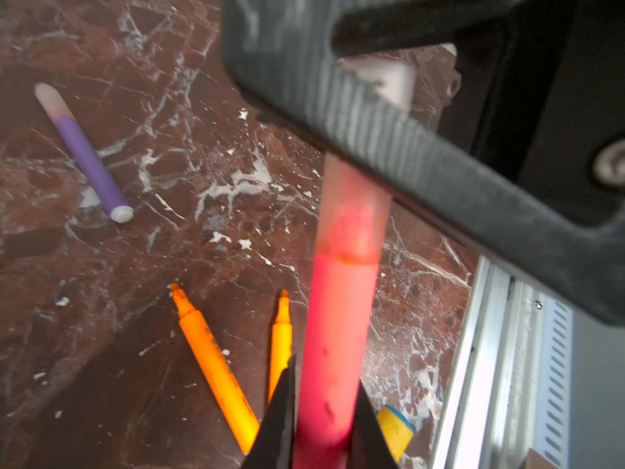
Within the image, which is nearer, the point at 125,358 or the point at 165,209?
the point at 125,358

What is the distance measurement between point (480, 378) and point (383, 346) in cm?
10.5

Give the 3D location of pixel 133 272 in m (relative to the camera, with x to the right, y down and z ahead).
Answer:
(-0.136, 0.027, 0.204)

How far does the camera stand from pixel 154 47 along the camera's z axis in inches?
11.54

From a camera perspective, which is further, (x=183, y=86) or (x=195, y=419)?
(x=183, y=86)

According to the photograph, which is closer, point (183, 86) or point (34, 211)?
point (34, 211)

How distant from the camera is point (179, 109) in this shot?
271mm

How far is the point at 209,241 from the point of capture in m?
0.229

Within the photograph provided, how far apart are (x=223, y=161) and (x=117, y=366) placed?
176 millimetres

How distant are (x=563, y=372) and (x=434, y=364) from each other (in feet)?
0.530

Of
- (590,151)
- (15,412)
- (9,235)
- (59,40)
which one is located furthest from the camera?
(59,40)

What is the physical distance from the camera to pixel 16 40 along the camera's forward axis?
9.91 inches

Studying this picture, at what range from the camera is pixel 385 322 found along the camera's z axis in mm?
244

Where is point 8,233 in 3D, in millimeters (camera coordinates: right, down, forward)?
(-215, -1, 193)

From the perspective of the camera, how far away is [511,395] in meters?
0.250

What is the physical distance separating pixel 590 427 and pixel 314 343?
1.240ft

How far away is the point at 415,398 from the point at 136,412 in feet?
0.690

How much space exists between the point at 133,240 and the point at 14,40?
0.221 meters

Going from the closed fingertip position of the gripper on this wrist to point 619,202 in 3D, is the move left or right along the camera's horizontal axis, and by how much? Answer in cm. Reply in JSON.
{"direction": "right", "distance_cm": 4.8}

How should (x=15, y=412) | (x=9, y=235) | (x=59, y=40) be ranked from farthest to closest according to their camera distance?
(x=59, y=40) > (x=9, y=235) > (x=15, y=412)

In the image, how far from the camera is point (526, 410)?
0.809 feet

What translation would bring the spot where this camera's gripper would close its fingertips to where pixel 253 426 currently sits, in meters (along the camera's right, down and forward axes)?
(-0.042, 0.070, 0.084)

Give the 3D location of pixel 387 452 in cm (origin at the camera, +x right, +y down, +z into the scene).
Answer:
(1.6, 4.4, 5.7)

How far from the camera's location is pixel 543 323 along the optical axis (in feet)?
0.951

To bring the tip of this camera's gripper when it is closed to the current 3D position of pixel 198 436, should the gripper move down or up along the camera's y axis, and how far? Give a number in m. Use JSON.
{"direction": "down", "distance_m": 0.075}

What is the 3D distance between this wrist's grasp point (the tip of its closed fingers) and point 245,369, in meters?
0.125

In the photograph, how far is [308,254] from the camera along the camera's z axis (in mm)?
249
